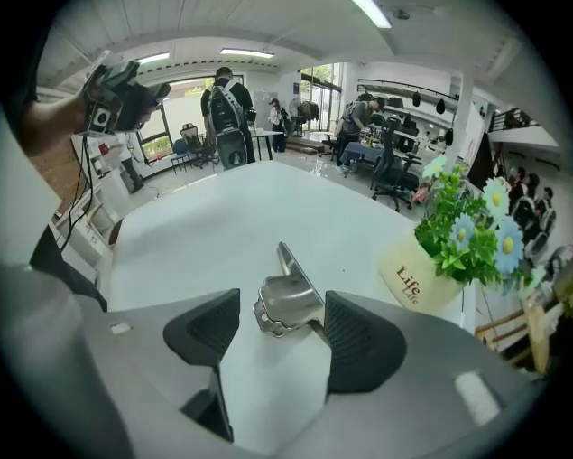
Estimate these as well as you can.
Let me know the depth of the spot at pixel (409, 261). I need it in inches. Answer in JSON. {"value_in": 5.2}
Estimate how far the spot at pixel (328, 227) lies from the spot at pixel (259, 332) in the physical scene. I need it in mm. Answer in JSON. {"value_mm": 214}
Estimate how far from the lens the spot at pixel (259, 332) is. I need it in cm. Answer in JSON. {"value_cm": 13.9}
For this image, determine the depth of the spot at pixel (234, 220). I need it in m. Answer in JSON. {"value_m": 0.281}
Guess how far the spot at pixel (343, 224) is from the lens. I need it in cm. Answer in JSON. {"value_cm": 27.3}
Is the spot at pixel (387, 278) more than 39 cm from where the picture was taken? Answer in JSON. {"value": false}
